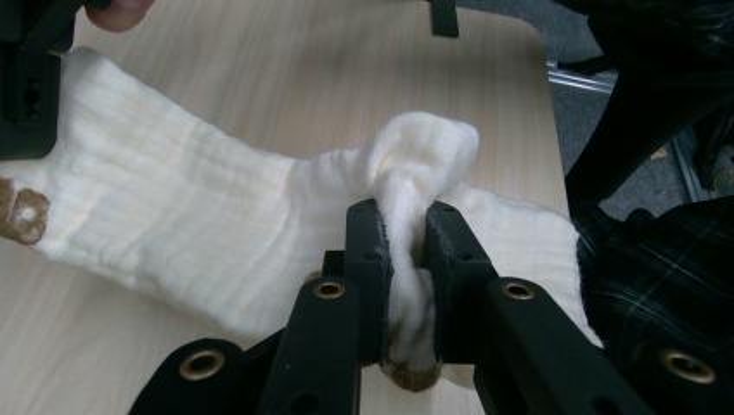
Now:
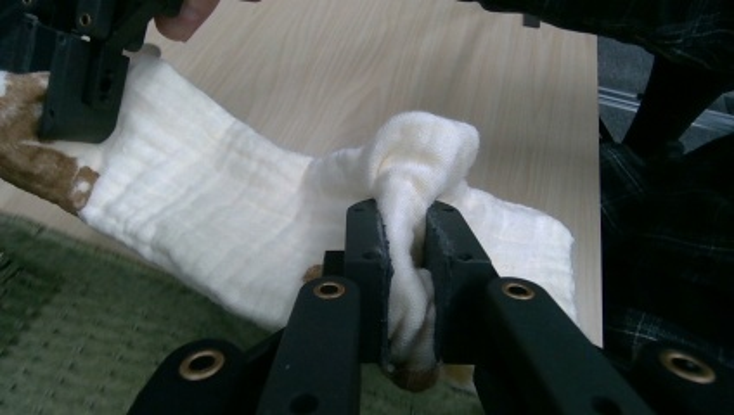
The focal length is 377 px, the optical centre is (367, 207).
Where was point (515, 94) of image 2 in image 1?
hidden
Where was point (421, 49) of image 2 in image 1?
[259, 97]
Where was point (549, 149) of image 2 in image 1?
hidden
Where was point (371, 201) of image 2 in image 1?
moved
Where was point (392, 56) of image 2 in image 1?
[202, 117]
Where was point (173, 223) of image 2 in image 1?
moved
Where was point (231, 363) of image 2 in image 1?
on the gripper
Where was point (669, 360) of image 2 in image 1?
on the gripper
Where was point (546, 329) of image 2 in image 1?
on the gripper
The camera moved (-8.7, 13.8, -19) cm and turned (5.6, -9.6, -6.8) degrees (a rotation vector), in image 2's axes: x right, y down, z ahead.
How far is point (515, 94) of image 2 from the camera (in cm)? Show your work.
Same point in image 1: hidden, so can't triangulate
Estimated depth ≈ 41.7 cm
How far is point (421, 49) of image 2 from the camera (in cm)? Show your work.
Same point in image 1: (259, 97)
Lens distortion: small
Corrected for the turn = (259, 97) rotated by (-5.6, 9.6, 6.8) degrees = (337, 131)
Shift in x = 337 - 421 = -84 px
Pixels from centre = 337 - 367 = -30 px
Depth = (focal length · move right - pixels from centre · move ahead) / shift = (377 · (-8.7) - (-30) · (-19)) / (-84) = (-3279.9 - 570) / (-84) = -3849.9 / (-84) = 45.8 cm
